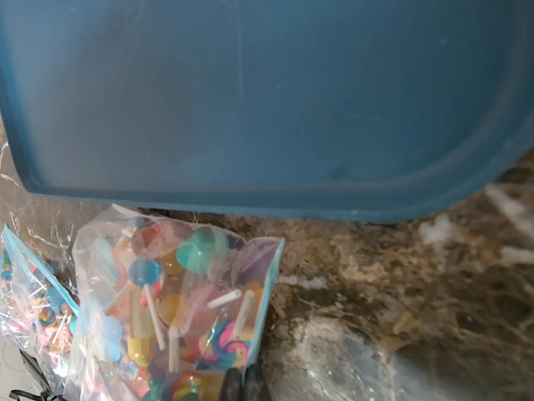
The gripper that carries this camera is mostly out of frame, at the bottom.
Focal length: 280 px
The horizontal offset in the image from the tool tip to the bag at x=175, y=284 is 3.2 cm to the left.
The horizontal offset in the image from the tool tip to the blue tray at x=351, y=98 is 3.1 cm to the right.
Along the tool axis, the bag at x=175, y=284 sits beyond the tool tip by 4.0 cm.
Ignoring sideways offset, the blue tray is ahead of the fingertips along the tool axis by 2.6 cm.
